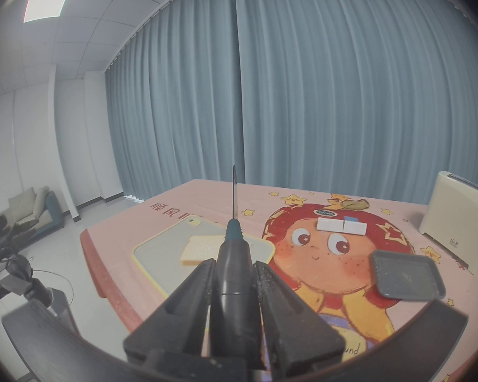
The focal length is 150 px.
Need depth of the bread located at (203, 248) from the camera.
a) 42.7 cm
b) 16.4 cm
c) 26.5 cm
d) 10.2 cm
c
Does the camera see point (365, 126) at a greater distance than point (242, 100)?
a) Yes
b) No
b
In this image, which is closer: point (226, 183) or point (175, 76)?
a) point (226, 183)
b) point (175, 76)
a
